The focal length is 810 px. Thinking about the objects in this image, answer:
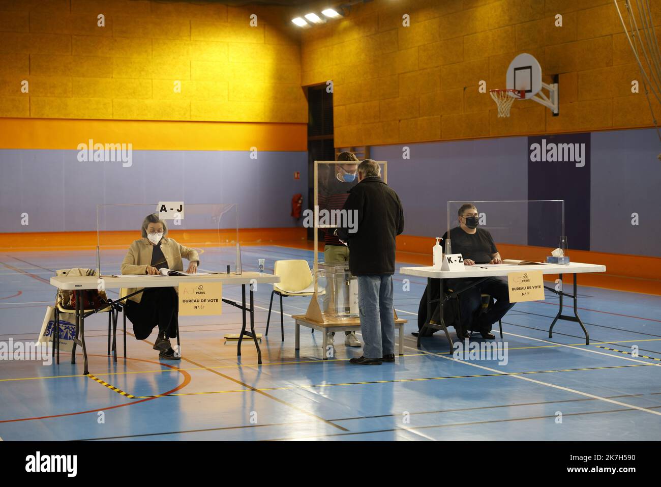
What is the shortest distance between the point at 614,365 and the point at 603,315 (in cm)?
317

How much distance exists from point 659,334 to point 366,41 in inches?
565

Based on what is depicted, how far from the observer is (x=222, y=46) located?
2384 centimetres

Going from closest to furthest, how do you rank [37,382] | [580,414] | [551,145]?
[580,414], [37,382], [551,145]

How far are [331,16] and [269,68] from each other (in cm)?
283

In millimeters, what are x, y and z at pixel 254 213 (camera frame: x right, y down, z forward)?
(-2295, -896, 24750)

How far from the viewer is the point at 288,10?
24.7 meters

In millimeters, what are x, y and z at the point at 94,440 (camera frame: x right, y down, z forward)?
(-1435, 1199, 4949)

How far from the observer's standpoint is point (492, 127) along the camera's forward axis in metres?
17.3

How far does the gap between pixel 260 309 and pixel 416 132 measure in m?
9.97

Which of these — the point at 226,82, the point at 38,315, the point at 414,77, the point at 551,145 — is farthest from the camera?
the point at 226,82

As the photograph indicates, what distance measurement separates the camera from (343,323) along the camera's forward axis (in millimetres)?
7664

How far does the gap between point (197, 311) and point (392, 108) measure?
14.3 m

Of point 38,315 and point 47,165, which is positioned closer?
point 38,315

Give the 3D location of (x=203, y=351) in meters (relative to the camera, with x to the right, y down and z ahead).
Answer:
(-1.25, 1.06, 8.01)

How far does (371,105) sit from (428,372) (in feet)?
49.9

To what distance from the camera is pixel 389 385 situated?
21.3ft

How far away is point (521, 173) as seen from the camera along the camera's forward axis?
1669 centimetres

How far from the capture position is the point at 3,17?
21312mm

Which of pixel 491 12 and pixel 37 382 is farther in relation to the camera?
pixel 491 12

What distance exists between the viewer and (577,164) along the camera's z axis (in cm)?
1538

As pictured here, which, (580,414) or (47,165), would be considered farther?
(47,165)

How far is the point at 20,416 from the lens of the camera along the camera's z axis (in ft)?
18.2
